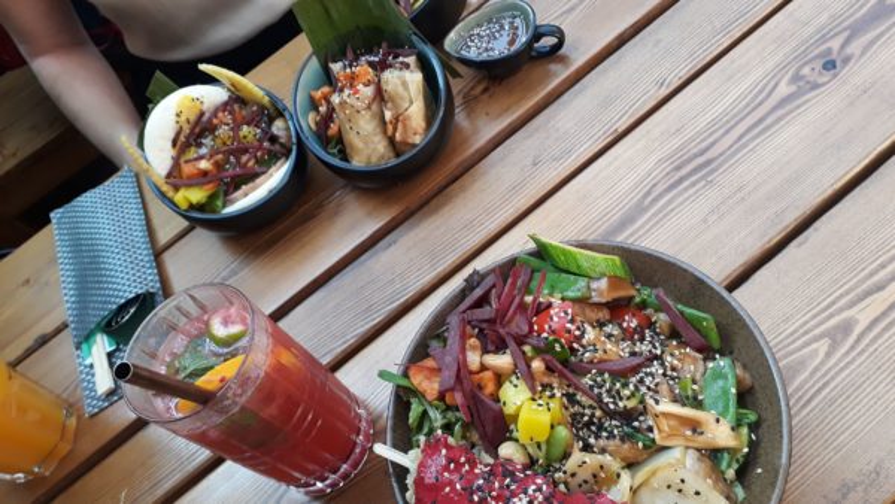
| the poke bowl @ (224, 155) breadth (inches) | 4.8 |
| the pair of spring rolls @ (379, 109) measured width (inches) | 2.9 |
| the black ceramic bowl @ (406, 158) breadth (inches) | 4.2 |
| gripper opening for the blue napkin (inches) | 2.9 |
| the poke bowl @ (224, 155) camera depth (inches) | 30.4 |
